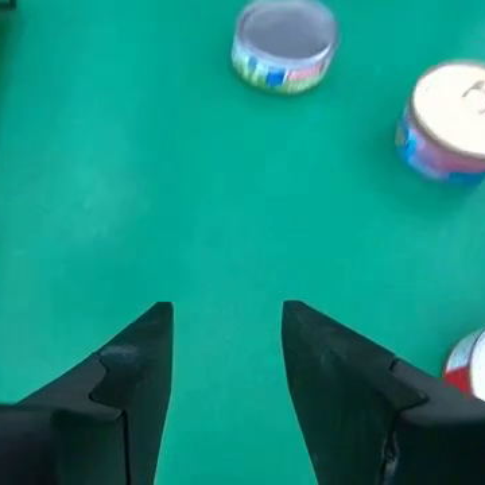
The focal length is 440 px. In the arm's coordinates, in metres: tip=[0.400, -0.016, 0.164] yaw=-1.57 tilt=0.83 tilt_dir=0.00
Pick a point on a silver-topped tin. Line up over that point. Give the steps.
Silver-topped tin: pixel (284, 39)
Going straight down, the gripper lands at: (201, 410)
Error right in the picture: about 0.071 m
Error up in the picture: about 0.275 m
Picture right, in the arm's axes = (cos(yaw), sin(yaw)) = (cos(-1.57), sin(-1.57)) = (0.001, -1.000)
Picture up, in the arm's axes = (-sin(yaw), cos(yaw)) = (1.000, 0.001)
Move = error right * picture right + error up * picture up = 0.071 * (0.001, -1.000) + 0.275 * (1.000, 0.001) = (0.275, -0.071) m
Goal = tip + move = (0.400, -0.016) + (0.275, -0.071) = (0.675, -0.087) m
Length of the move = sqrt(0.275^2 + (-0.071)^2) = 0.284 m
Lined up to begin with (within 0.02 m)? 0.284 >= 0.02, so no
